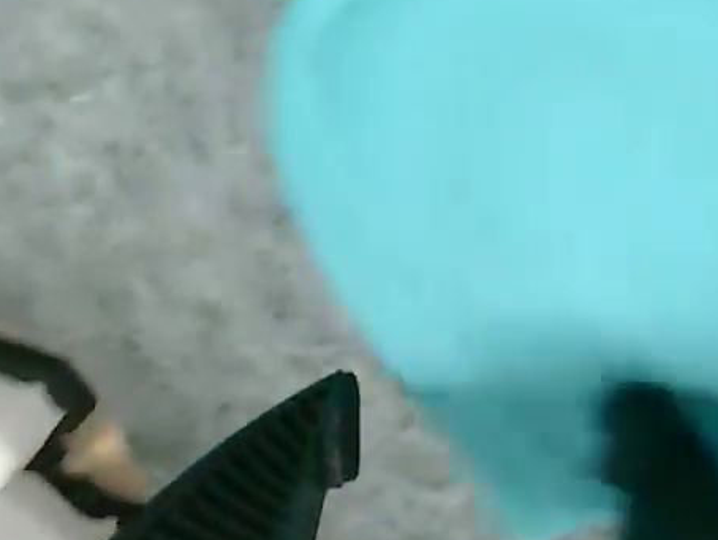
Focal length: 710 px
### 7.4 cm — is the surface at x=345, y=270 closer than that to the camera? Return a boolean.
false

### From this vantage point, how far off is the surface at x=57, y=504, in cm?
Somewhere near 17.6 cm.

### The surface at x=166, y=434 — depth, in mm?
It's about 169 mm away.

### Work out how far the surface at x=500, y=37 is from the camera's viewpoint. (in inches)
Close to 3.7 in.

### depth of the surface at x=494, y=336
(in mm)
122 mm or so.

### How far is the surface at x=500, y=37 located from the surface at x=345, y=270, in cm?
It comes to 4.8 cm.

